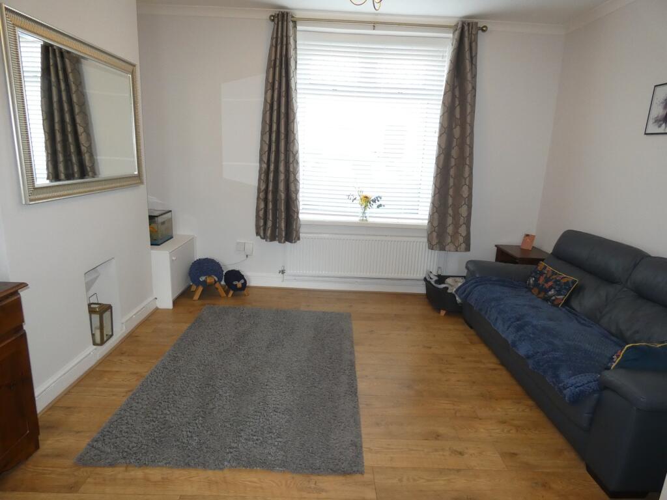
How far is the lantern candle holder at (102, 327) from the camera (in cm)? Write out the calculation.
Edge pixels: (98, 302), (102, 345)
Physical size: about 32.1 cm
Size in the image = sqrt((102 - 98)^2 + (345 - 302)^2) = 43 px
Focal length: about 390 px
Depth = focal length * physical size / size in the image = 390 * 32.1 / 43 = 291.1 cm
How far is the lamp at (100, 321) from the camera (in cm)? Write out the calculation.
Edge pixels: (97, 302), (102, 345)
Physical size: about 32.1 cm
Size in the image = sqrt((102 - 97)^2 + (345 - 302)^2) = 43 px
Depth = focal length * physical size / size in the image = 390 * 32.1 / 43 = 291.1 cm
